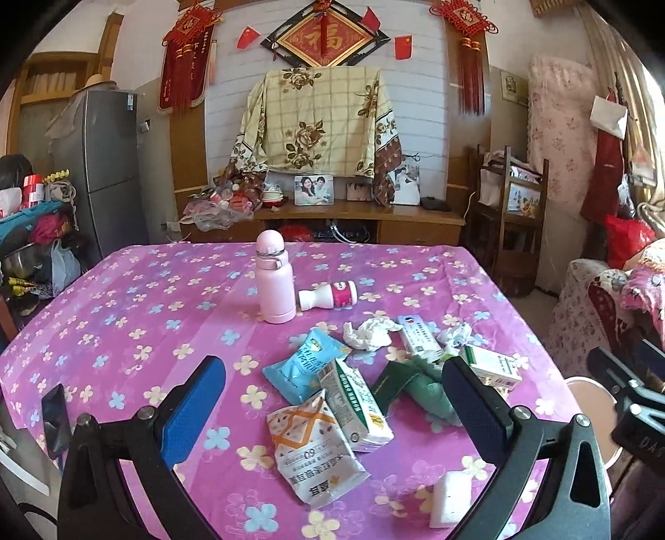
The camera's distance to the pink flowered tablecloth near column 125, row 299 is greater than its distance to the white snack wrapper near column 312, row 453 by 11.8 inches.
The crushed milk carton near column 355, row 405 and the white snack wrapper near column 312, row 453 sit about 2.8 inches from each other.
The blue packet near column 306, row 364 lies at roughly 13.7 inches from the camera.
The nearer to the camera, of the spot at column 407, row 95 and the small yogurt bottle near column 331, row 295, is the small yogurt bottle near column 331, row 295.
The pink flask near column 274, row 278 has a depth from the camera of 16.6 inches.
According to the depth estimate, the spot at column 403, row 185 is 63.1 inches from the camera.
